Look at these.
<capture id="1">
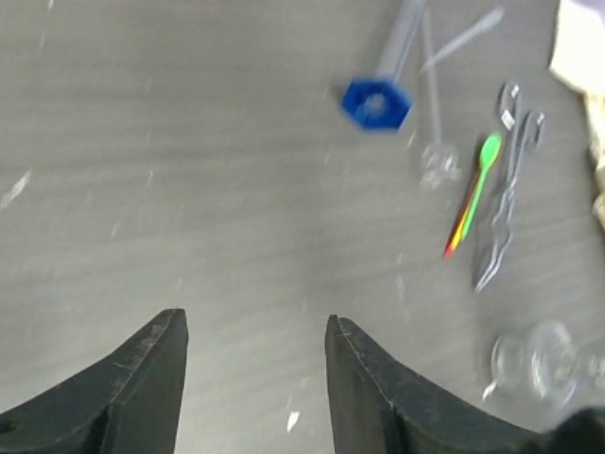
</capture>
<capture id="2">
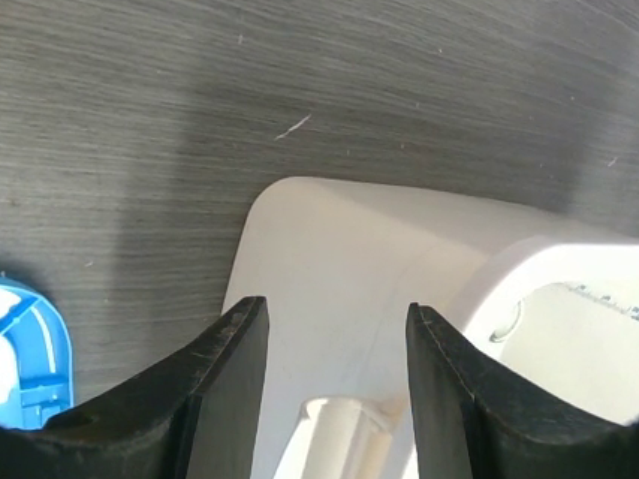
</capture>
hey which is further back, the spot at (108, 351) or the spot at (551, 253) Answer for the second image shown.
the spot at (108, 351)
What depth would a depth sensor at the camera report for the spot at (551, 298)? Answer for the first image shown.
approximately 0.623 meters
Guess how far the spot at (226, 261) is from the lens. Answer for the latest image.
approximately 0.331 meters
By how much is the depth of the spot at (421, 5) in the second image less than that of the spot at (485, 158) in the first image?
0.228 meters
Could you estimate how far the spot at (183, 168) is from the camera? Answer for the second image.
approximately 0.298 meters
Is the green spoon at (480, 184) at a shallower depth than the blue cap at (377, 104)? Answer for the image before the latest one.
nope
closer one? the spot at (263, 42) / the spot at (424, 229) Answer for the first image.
the spot at (263, 42)
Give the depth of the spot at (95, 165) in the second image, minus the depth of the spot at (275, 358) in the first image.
-0.126 meters
